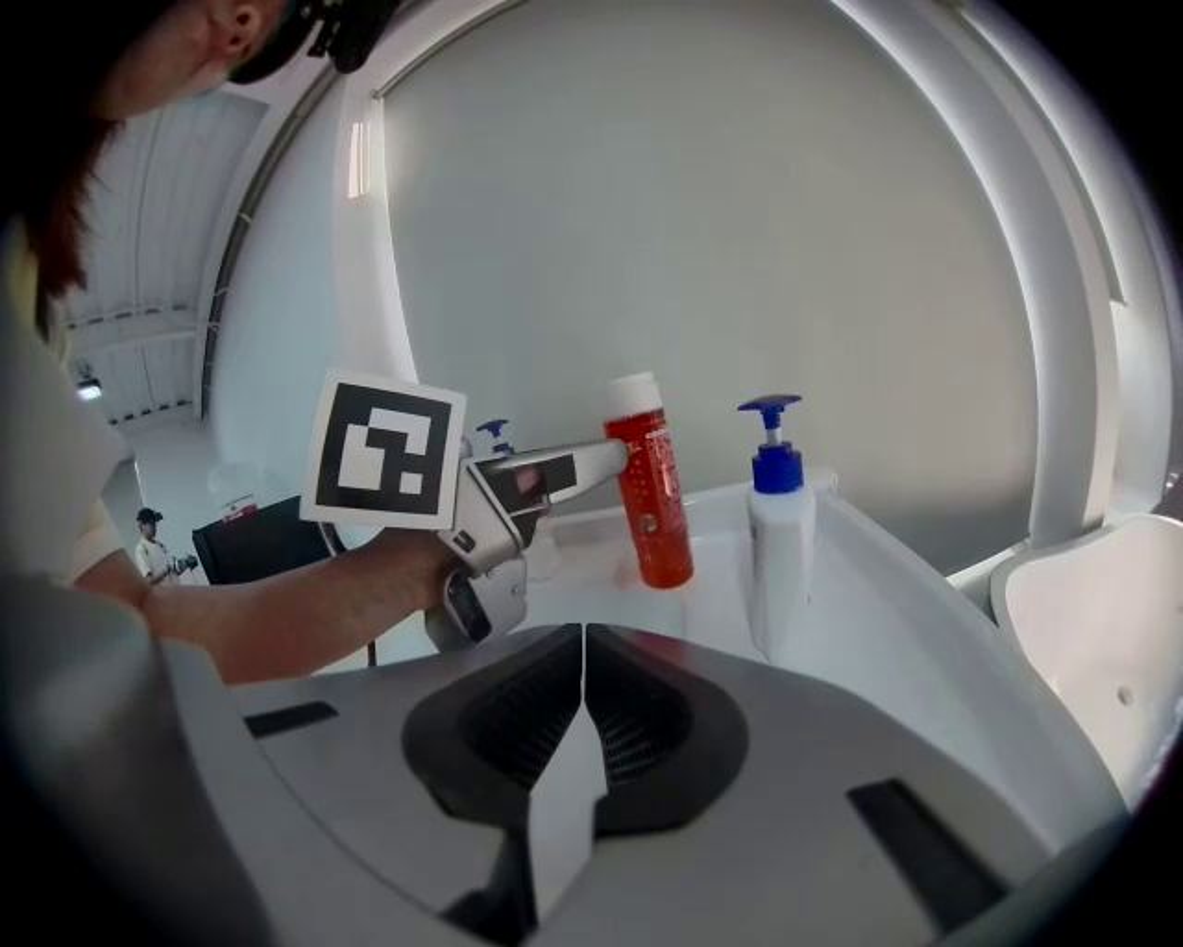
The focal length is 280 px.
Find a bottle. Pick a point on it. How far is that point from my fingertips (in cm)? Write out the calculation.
Where the fingertips would meet: pixel (574, 610), depth: about 10.7 cm
Bottle: pixel (651, 489), depth: about 24.1 cm
Ahead = object depth - fingertip depth = 24.1 - 10.7 = 13.4 cm
Right of the fingertips: about 5.9 cm
Down from the fingertips: about -4.4 cm
Total distance = sqrt(ahead^2 + right^2 + down^2) = sqrt(13.4^2 + 5.9^2 + (-4.4)^2) = 15.3 cm
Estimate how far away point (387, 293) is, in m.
0.514
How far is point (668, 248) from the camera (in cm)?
36.9
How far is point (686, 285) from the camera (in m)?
0.381
